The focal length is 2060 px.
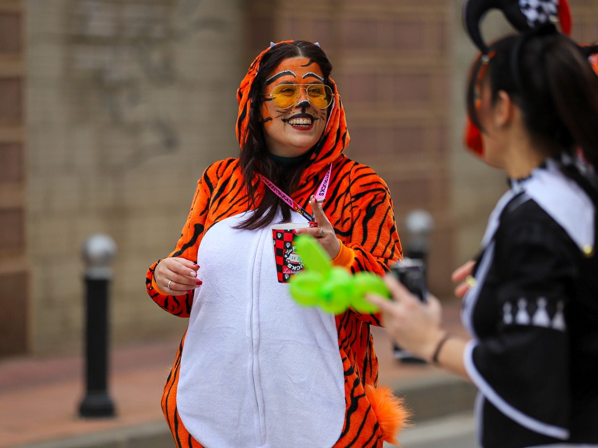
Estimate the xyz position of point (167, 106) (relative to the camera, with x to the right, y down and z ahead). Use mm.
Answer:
(-1086, -969, 17039)

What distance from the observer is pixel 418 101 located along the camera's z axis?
20.4m

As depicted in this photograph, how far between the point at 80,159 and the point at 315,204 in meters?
10.8

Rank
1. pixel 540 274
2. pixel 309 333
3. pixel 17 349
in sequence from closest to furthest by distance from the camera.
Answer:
1. pixel 540 274
2. pixel 309 333
3. pixel 17 349

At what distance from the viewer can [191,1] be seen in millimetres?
17207

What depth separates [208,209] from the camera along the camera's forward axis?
628 centimetres

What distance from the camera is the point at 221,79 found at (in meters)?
17.8

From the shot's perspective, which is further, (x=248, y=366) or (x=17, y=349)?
(x=17, y=349)

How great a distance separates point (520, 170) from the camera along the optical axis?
4.25 metres

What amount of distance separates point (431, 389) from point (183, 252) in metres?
8.52

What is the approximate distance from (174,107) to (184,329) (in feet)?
6.20

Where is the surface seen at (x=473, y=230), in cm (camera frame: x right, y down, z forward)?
(183, 7, 2157)

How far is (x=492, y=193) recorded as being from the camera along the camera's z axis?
21787 mm

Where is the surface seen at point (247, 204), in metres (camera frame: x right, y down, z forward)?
(-0.15, -0.06, 6.05)

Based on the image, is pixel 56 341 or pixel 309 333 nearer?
pixel 309 333

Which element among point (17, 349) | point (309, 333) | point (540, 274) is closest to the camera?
point (540, 274)

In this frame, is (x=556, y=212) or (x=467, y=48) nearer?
(x=556, y=212)

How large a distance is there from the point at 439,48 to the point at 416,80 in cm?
43

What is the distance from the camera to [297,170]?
6131 millimetres

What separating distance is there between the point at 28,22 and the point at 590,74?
11362mm

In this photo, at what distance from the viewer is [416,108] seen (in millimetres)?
20367

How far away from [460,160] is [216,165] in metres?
14.9

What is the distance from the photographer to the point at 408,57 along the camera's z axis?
2006 centimetres
